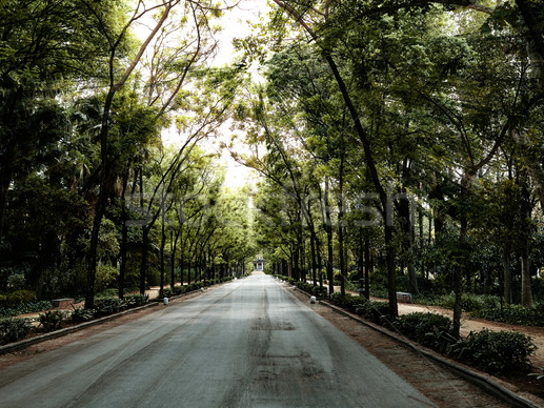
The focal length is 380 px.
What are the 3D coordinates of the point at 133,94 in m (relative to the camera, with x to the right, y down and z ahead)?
(-5.87, -4.64, 15.86)

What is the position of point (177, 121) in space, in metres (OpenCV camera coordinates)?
(-4.93, -4.29, 19.54)

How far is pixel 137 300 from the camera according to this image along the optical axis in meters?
19.4

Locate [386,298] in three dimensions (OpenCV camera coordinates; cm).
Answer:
(765, 629, 2511)

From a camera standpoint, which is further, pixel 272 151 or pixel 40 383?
pixel 272 151

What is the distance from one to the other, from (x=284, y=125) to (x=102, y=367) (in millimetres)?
17345

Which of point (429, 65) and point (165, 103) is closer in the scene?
point (429, 65)

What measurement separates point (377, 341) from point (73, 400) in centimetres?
745

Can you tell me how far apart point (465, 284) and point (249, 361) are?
2875 cm

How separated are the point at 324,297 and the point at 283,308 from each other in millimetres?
4895

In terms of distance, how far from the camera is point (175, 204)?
3017 centimetres

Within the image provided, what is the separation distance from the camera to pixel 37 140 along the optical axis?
18.9m

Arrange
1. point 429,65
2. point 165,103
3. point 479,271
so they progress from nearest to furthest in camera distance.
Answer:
point 429,65 → point 165,103 → point 479,271

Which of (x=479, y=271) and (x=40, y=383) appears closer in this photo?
(x=40, y=383)

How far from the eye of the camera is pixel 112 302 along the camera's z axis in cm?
1611

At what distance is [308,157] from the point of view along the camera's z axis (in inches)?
959

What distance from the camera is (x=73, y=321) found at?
1306 centimetres

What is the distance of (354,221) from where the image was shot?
51.9ft

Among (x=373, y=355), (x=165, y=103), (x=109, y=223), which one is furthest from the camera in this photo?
(x=109, y=223)

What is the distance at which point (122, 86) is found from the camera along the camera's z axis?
15402 mm

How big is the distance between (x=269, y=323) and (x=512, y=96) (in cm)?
1081

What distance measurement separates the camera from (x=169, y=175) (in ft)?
92.0

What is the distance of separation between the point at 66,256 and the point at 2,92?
14323 millimetres
